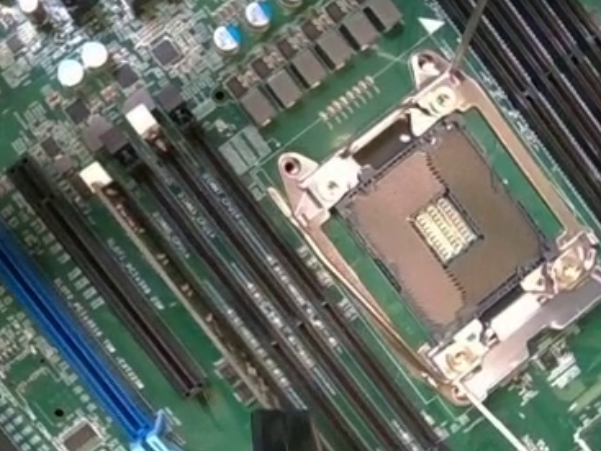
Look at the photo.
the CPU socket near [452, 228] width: 8 cm.
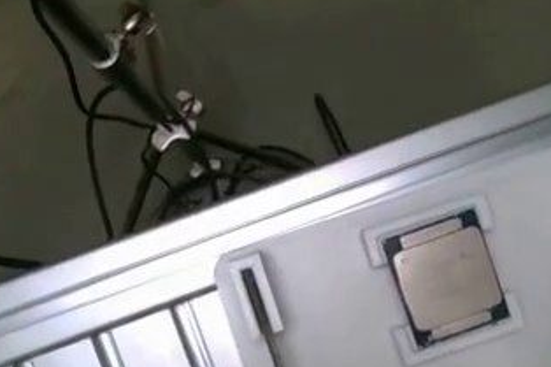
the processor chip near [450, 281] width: 4 cm.
